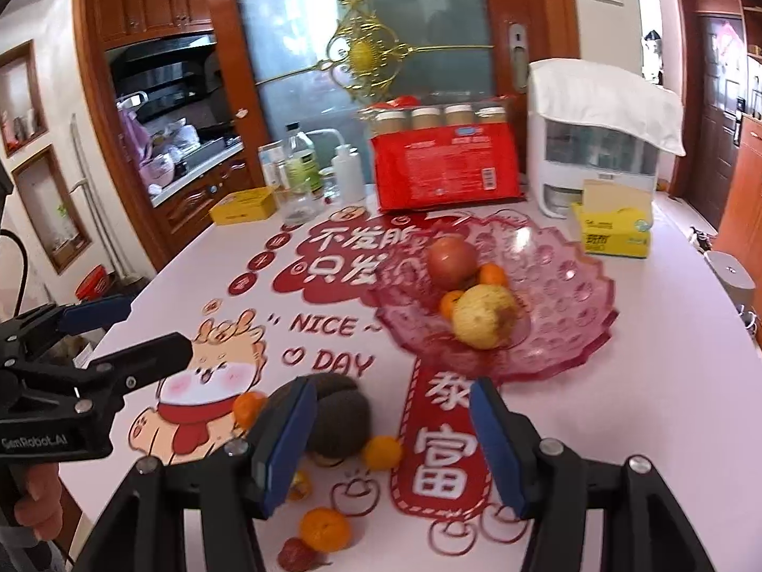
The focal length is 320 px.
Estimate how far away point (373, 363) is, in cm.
36.1
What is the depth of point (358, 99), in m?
0.669
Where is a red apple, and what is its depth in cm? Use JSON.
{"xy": [451, 258], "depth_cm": 37.2}
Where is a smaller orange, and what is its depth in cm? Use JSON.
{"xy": [325, 528], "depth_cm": 19.8}
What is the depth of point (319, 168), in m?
0.745
